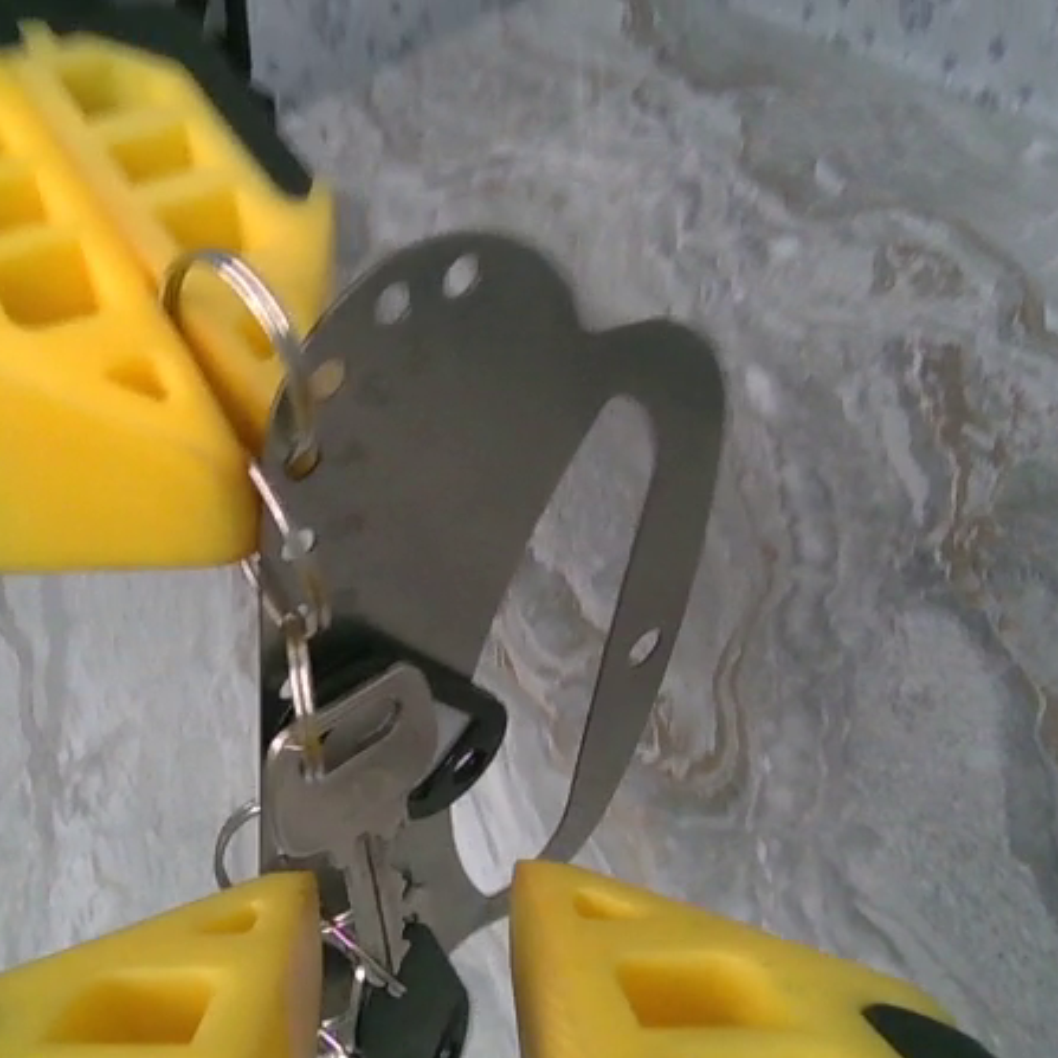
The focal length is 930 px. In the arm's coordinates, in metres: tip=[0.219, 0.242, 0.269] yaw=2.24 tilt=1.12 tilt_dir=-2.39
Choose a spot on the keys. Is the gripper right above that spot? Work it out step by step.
Keys: at (356, 765)
Spot straight below the gripper: below the picture
Error right in the picture ~ -0.010 m
Error up in the picture ~ 0.022 m
Picture right, in the arm's axes = (cos(yaw), sin(yaw)) = (cos(2.24), sin(2.24)) = (-0.620, 0.784)
Picture up, in the arm's axes = (-sin(yaw), cos(yaw)) = (-0.784, -0.620)
Move = error right * picture right + error up * picture up = -0.010 * (-0.620, 0.784) + 0.022 * (-0.784, -0.620) = (-0.011, -0.021) m
Goal = tip + move = (0.219, 0.242) + (-0.011, -0.021) = (0.208, 0.221) m
Length of the move = sqrt((-0.011)**2 + (-0.021)**2) = 0.024 m
Lined up (within 0.02 m)? 0.024 >= 0.02, so no
